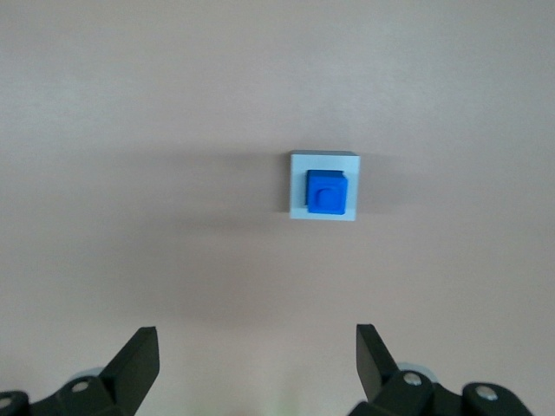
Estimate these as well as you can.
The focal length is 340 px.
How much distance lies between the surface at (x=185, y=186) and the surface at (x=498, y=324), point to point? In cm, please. It's about 58.9cm.
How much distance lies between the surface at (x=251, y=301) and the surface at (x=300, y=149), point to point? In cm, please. It's about 28.0cm.
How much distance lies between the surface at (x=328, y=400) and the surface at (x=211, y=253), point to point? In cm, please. It's about 36.8cm.
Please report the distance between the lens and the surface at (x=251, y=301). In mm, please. I'd say 596mm.
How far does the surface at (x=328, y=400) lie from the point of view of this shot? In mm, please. Roughly 640mm.
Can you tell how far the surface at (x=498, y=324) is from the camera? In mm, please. It's about 578mm away.
